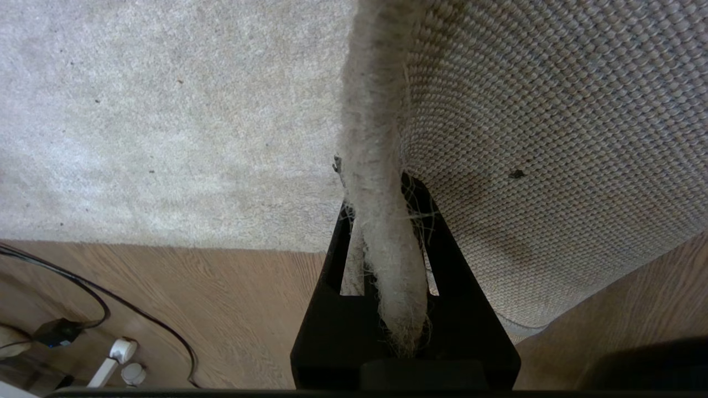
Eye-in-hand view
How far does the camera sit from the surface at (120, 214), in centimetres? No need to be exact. about 44 cm
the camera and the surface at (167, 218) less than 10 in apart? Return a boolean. false
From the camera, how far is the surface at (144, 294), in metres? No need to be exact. about 0.58 m
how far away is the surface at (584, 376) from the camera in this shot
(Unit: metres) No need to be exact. about 0.49 m
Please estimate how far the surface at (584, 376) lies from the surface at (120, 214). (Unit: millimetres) about 644 mm
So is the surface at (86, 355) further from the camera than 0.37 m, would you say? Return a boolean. true
